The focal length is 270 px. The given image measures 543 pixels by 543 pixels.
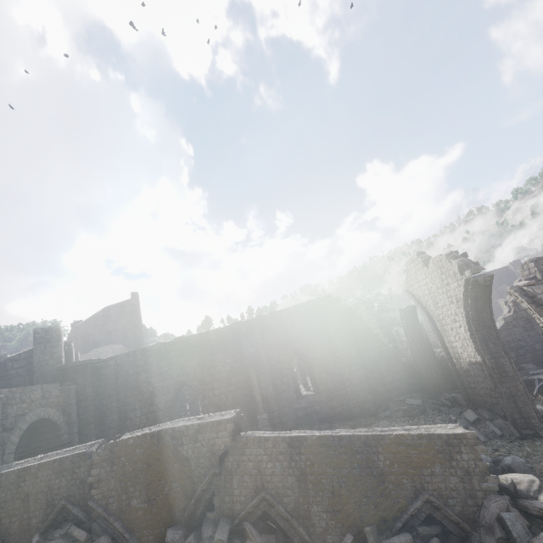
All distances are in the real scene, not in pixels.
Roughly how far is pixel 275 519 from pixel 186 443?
9.88 ft

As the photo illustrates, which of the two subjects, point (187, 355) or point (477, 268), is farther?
point (187, 355)

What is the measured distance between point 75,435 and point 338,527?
15.1 m

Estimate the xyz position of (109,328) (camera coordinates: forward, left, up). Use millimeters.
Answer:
(47250, 28276, -9967)

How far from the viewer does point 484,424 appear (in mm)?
10477

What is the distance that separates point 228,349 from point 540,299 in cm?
1501

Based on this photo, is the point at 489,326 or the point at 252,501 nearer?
the point at 252,501

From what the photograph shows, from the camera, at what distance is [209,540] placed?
671cm

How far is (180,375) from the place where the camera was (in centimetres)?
1728

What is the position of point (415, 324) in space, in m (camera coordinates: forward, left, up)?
(16.16, -8.56, -3.16)

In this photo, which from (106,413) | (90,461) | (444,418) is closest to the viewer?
(90,461)

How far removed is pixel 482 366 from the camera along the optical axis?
1091 centimetres

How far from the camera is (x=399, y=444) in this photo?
275 inches

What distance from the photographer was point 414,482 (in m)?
6.75

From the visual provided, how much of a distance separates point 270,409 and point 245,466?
928 centimetres

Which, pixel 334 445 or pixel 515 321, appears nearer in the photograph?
pixel 334 445

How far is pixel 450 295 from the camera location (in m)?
11.7

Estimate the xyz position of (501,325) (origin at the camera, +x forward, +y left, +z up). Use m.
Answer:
(17.02, -14.44, -3.38)

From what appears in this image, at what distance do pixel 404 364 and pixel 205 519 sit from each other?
45.0 ft

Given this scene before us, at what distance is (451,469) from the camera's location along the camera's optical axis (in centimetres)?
671

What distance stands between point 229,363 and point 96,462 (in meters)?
9.62

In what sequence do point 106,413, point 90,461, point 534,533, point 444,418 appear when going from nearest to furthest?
point 534,533 < point 90,461 < point 444,418 < point 106,413

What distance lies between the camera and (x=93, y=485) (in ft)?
26.1
